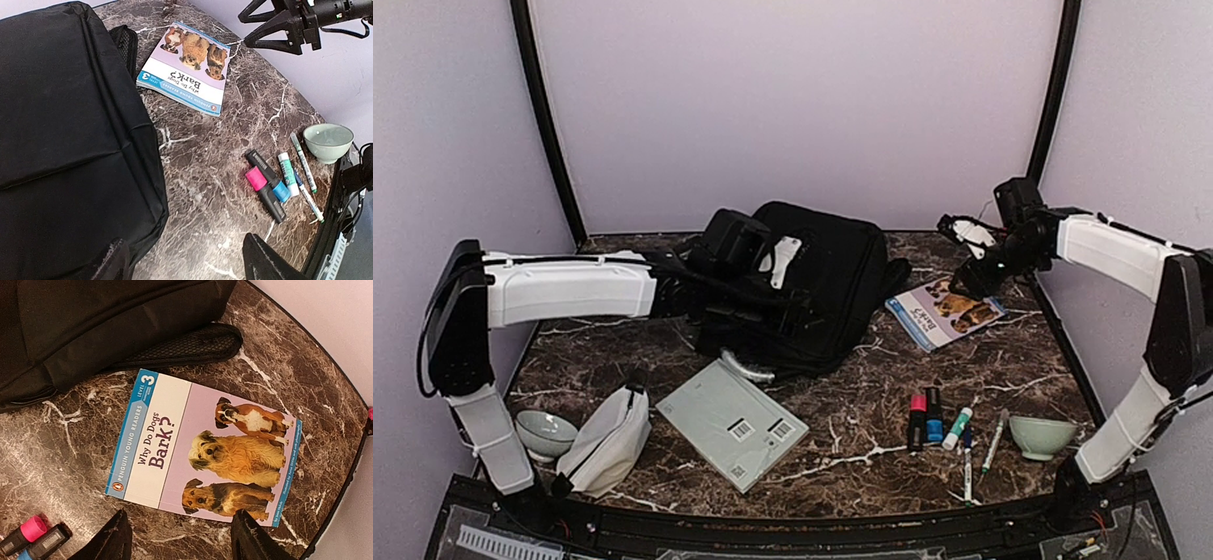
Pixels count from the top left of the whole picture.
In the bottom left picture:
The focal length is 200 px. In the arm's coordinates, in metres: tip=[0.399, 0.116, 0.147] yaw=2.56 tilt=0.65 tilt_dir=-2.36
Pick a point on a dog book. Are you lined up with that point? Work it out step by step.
Dog book: pixel (204, 449)
Going straight down, the gripper lands at: (164, 487)
Gap right in the picture: about 0.044 m
Gap up in the picture: about 0.044 m
Picture right, in the arm's axes = (cos(yaw), sin(yaw)) = (cos(2.56), sin(2.56)) = (-0.836, 0.549)
Picture up, in the arm's axes = (-sin(yaw), cos(yaw)) = (-0.549, -0.836)
Move = gap right * picture right + gap up * picture up = 0.044 * (-0.836, 0.549) + 0.044 * (-0.549, -0.836) = (-0.061, -0.013) m
Goal = tip + move = (0.399, 0.116) + (-0.061, -0.013) = (0.338, 0.103) m
Length of the move = sqrt((-0.061)^2 + (-0.013)^2) = 0.062 m
Lined up (within 0.02 m)? 0.062 >= 0.02, so no
